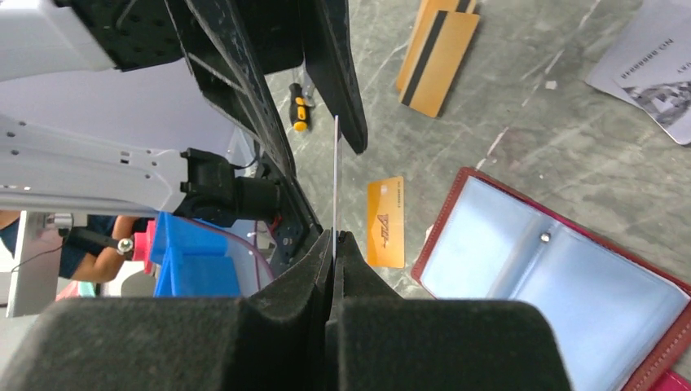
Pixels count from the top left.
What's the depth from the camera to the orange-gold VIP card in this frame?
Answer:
roughly 35.1cm
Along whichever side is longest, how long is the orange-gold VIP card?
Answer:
roughly 8.5cm
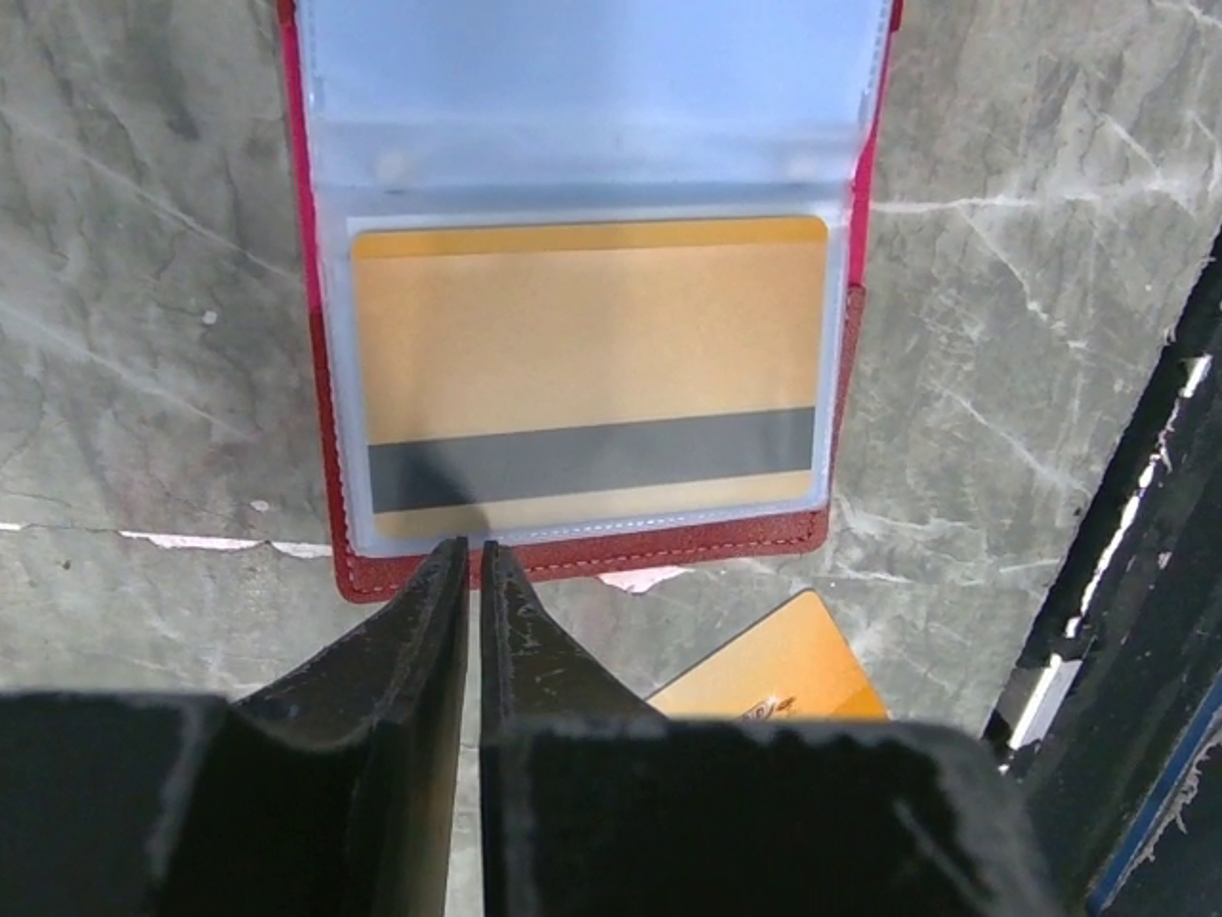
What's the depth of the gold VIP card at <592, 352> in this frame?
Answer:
roughly 15.0cm
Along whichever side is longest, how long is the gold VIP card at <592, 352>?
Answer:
roughly 8.7cm
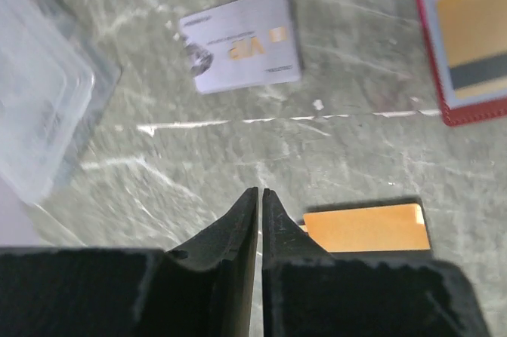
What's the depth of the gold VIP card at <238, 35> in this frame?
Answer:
roughly 22.2cm
